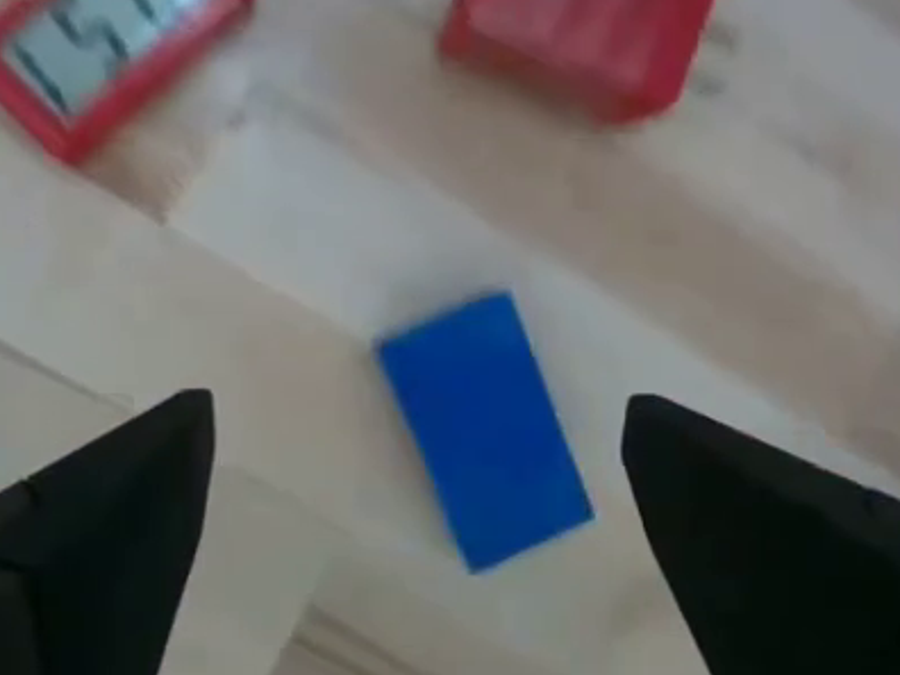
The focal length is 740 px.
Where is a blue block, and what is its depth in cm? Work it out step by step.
Location: (487, 430)
Edges: (438, 312), (534, 546)
Size in the image = sqrt((534 - 438)^2 + (546 - 312)^2) = 253 px
True size ≈ 6.0 cm
Distance = focal length * true size / size in the image = 740 * 6.0 / 253 = 17.5 cm
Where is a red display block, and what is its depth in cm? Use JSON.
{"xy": [105, 21], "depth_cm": 16.0}
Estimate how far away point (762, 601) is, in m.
0.08
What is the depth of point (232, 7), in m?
0.16
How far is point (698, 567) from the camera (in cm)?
8.8
